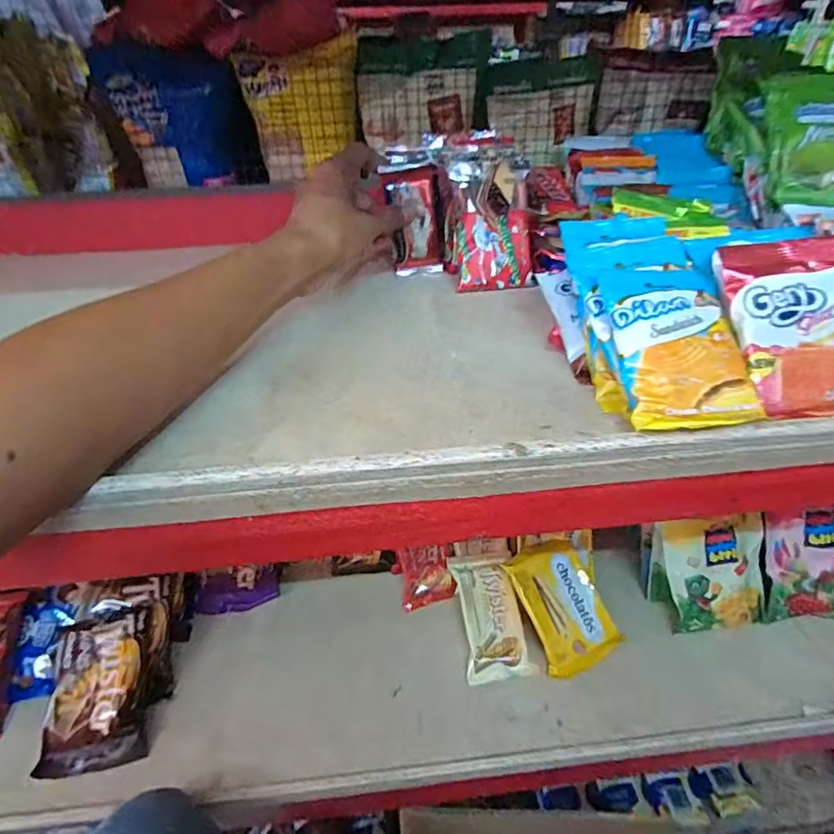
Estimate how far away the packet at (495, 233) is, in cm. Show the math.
Endpoints: (484, 163), (493, 290)
Actual size ≈ 10.7 cm
Size in pixels = √((493 - 484)² + (290 - 163)²) = 127 px
Focal length ≈ 510 px
Depth = focal length · actual size / size in pixels = 510 · 10.7 / 127 = 43.0 cm
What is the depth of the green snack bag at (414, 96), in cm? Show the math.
Endpoints: (355, 66), (485, 65)
Actual size ≈ 13.7 cm
Size in pixels = √((485 - 355)² + (66 - 65)²) = 130 px
Depth = focal length · actual size / size in pixels = 510 · 13.7 / 130 = 53.7 cm
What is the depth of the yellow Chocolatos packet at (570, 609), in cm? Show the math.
Endpoints: (537, 547), (588, 669)
Actual size ≈ 15.3 cm
Size in pixels = √((588 - 537)² + (669 - 547)²) = 132 px
Depth = focal length · actual size / size in pixels = 510 · 15.3 / 132 = 59.1 cm
